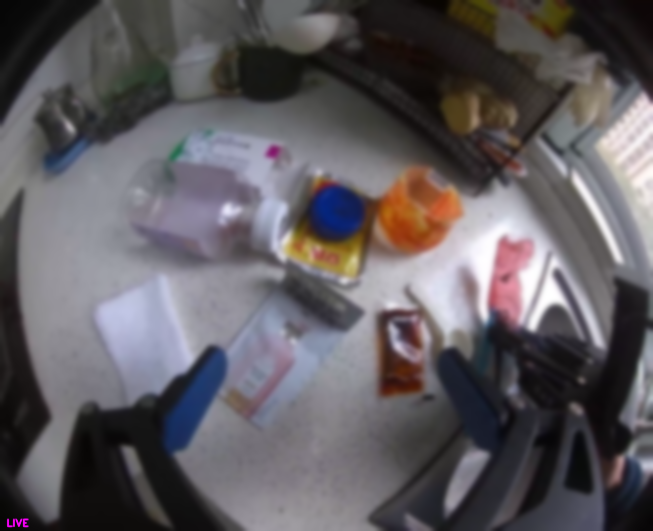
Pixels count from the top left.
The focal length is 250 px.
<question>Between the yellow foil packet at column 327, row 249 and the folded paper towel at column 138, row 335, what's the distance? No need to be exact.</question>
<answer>Close to 16 cm.</answer>
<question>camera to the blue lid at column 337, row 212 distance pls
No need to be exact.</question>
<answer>It's roughly 18 cm from the lens.</answer>
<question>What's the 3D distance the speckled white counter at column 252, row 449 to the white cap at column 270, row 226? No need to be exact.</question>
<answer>That's roughly 16 cm.</answer>
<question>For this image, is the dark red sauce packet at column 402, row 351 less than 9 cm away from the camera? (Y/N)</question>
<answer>N.</answer>
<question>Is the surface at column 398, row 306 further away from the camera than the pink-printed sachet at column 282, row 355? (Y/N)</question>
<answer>Y.</answer>
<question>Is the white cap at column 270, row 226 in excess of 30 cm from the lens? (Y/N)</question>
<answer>N.</answer>
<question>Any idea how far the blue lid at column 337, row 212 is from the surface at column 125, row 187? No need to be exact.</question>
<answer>roughly 23 cm</answer>
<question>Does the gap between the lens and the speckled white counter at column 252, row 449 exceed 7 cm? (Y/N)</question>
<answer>Y.</answer>
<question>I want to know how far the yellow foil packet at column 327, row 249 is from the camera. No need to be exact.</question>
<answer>About 19 cm.</answer>
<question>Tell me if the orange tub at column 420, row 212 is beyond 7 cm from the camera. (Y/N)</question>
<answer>Y.</answer>
